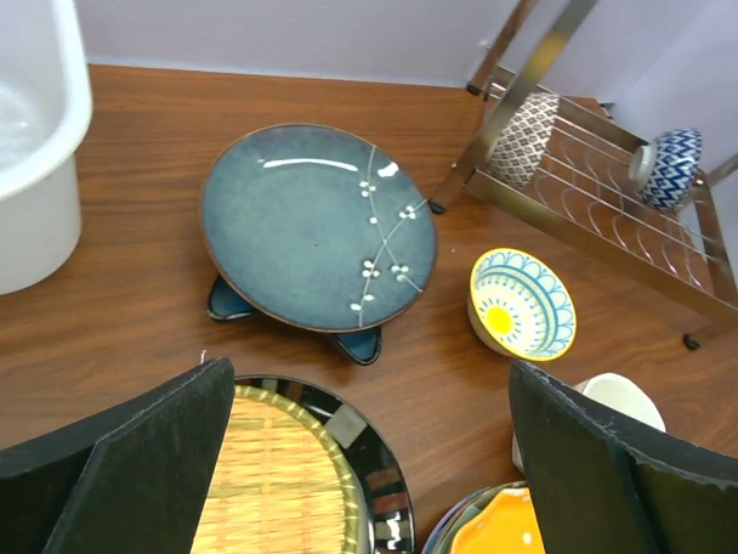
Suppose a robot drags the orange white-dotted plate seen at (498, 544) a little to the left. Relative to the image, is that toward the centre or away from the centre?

Toward the centre.

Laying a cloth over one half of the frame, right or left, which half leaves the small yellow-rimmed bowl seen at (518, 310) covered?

Right.

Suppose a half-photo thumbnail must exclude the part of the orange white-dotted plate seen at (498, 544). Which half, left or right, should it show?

Left.

